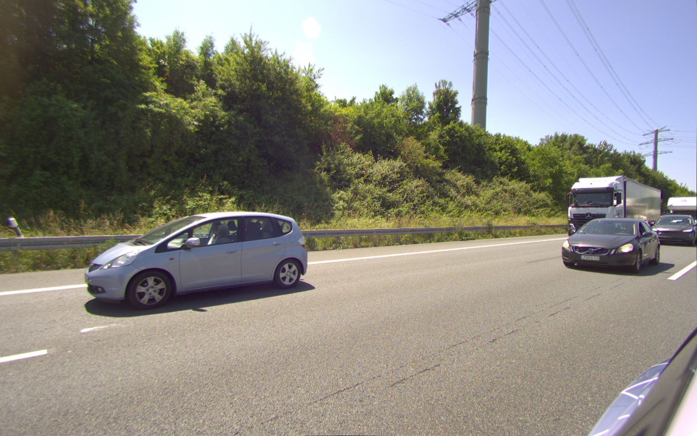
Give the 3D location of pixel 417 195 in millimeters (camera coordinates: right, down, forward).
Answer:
(5149, -1215, 25242)

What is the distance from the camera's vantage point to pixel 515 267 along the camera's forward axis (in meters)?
10.2

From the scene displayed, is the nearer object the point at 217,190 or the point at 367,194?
the point at 217,190

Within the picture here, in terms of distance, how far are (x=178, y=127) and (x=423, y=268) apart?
13.4 m

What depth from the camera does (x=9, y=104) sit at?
553 inches

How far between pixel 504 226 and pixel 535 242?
6.78 metres

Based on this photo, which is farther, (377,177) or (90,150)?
(377,177)

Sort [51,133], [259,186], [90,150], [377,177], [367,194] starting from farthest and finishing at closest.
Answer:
[377,177] > [367,194] > [259,186] > [90,150] > [51,133]

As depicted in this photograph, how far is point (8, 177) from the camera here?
12.6m

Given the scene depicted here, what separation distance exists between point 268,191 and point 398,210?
8.24 m

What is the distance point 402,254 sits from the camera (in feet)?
43.4

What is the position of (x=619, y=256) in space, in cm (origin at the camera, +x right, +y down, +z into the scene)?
(731, 109, 954)

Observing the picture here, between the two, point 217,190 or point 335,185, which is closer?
point 217,190

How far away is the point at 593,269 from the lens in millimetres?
9972

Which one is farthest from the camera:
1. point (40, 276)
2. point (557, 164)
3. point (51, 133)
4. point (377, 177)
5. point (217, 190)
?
point (557, 164)

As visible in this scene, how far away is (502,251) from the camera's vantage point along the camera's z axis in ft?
47.6

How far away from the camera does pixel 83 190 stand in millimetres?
13990

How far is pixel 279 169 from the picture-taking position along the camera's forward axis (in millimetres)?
23765

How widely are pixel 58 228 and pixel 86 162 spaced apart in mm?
4427

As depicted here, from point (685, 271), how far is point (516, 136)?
1964 inches

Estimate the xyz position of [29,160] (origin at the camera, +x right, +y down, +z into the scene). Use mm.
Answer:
(-11207, -1841, 12856)

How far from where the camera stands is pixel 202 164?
18161mm

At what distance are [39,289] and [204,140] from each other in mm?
13332
